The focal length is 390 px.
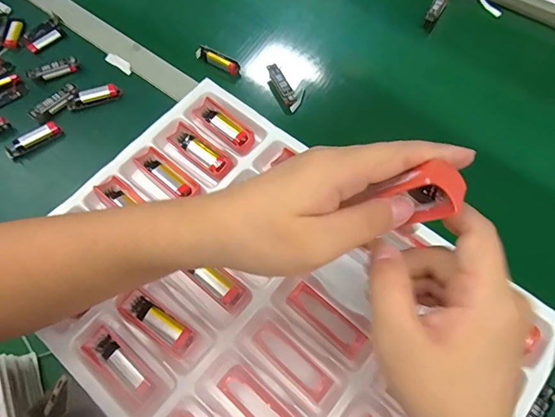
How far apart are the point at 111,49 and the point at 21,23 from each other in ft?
0.513

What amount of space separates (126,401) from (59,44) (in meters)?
0.515

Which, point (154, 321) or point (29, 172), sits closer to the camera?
point (154, 321)

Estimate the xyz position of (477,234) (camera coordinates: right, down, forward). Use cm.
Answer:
(10.8, 1.4, 21.3)

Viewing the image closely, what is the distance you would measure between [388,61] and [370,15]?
0.131 meters

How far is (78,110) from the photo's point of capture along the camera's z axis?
0.531m

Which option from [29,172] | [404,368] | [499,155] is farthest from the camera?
[499,155]

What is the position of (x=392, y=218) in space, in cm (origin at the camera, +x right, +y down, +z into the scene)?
(6.7, 0.6, 22.8)

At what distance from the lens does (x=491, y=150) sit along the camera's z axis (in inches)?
38.64

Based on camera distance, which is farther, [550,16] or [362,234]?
[550,16]

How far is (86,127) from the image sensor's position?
53.7cm

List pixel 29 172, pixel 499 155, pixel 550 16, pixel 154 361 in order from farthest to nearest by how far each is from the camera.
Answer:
pixel 499 155 → pixel 550 16 → pixel 29 172 → pixel 154 361

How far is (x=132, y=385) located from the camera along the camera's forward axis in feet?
1.131

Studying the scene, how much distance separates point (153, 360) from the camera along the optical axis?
0.353 metres

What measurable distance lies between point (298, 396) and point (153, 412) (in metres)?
0.123

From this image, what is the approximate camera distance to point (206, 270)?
38.4cm

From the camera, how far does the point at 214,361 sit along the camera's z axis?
35.1 centimetres

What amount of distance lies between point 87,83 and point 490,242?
553mm

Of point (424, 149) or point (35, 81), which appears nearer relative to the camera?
point (424, 149)

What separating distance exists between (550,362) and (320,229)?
26.6 centimetres

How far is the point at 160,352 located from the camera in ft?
1.171

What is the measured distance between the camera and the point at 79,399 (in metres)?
0.504

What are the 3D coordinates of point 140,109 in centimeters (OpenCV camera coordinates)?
(-19.6, -14.2, 56.3)
